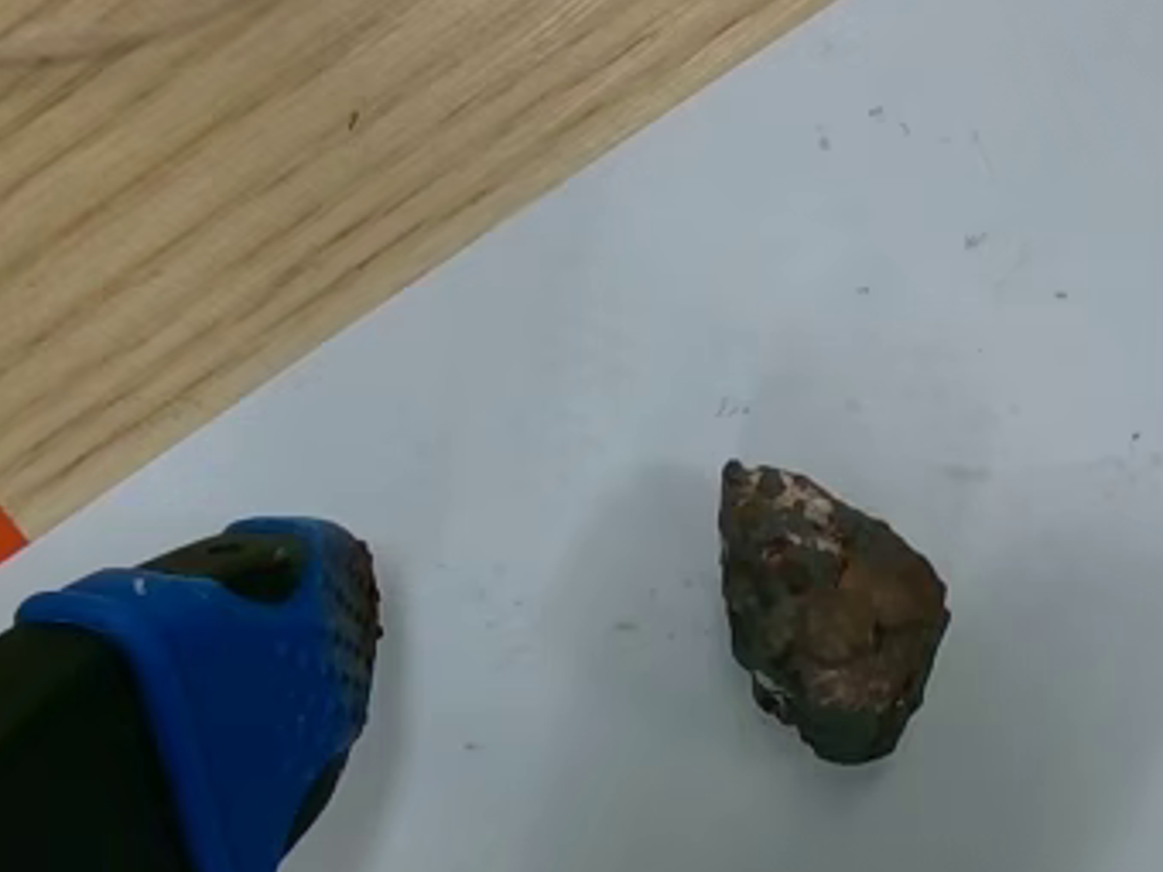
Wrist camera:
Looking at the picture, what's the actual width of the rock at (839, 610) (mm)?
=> 20
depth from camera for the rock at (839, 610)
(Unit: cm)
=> 11.3
